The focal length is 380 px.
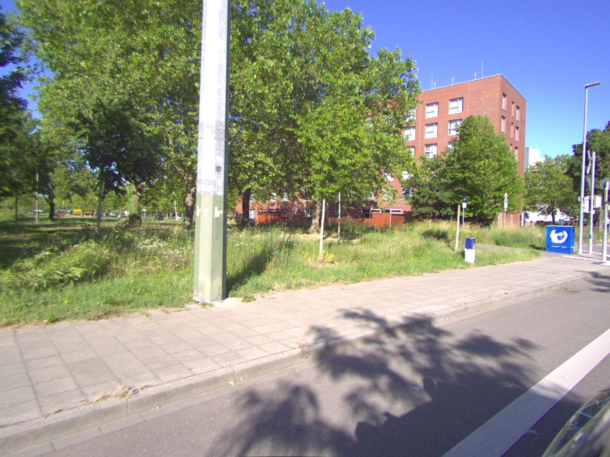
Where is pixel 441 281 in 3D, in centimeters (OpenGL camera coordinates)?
(326, -122, -928)

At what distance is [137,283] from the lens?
6.59 m

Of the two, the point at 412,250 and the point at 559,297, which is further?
the point at 412,250

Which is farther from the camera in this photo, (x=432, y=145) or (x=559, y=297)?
(x=432, y=145)

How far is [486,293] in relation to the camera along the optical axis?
8032 millimetres

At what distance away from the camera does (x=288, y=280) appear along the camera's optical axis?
795 centimetres

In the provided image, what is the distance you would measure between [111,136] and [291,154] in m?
14.4

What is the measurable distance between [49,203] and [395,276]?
6454 centimetres

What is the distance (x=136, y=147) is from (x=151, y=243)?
5.85 metres

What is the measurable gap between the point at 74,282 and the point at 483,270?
10.3 m

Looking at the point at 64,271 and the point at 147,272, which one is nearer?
the point at 64,271

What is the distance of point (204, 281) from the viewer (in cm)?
620

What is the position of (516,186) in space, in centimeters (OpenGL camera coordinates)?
(2431, 471, -4506)

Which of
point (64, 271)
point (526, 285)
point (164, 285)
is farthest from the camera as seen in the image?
point (526, 285)

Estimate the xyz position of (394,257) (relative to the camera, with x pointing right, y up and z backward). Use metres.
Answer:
(2.85, -0.90, -12.35)

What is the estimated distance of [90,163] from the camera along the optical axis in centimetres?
1244

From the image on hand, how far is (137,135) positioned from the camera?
46.8ft

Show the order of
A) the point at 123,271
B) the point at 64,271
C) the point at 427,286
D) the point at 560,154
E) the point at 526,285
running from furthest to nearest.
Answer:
the point at 560,154, the point at 526,285, the point at 427,286, the point at 123,271, the point at 64,271

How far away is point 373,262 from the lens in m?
10.4

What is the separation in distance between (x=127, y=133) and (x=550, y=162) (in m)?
73.5

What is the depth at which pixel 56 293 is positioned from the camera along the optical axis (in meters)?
5.70

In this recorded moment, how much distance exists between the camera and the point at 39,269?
5.79m

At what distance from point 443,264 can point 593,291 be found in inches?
143
